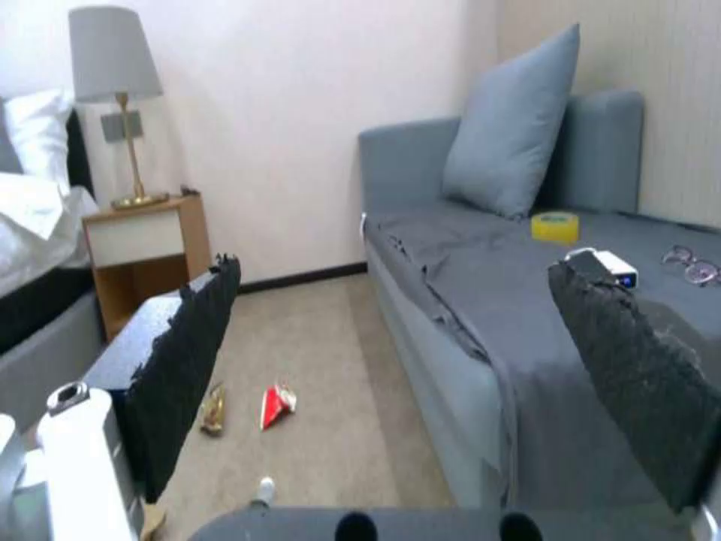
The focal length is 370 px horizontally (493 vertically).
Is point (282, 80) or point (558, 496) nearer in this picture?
point (558, 496)

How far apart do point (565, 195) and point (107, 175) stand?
2054mm

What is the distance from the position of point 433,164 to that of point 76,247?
5.292 ft

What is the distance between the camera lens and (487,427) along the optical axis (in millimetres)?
534

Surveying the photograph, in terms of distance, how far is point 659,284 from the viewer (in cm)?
68.9

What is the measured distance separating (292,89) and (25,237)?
3.835 feet

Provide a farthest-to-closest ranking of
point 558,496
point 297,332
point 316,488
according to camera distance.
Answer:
point 297,332, point 316,488, point 558,496

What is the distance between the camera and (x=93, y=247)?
1530 millimetres

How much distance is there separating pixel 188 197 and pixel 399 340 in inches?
46.73

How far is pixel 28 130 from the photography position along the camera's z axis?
154.0 cm

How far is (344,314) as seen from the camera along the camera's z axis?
5.378ft

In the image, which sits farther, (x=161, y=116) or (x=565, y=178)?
(x=161, y=116)

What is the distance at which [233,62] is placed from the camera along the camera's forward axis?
5.850ft

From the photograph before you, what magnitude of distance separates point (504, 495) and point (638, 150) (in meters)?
1.01

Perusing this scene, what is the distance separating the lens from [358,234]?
6.639 ft

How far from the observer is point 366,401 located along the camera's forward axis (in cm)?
108.9

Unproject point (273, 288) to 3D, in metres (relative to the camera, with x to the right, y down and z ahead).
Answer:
(-0.483, 0.071, 2.016)

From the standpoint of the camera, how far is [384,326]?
1495mm

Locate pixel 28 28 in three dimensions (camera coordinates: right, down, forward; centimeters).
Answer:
(-150.6, -82.9, 165.2)

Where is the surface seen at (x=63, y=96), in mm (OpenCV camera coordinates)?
(-1379, -609, 1677)

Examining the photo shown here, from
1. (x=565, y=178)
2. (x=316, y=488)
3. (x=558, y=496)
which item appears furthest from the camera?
(x=565, y=178)

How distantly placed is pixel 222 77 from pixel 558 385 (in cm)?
180.5

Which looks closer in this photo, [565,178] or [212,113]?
[565,178]
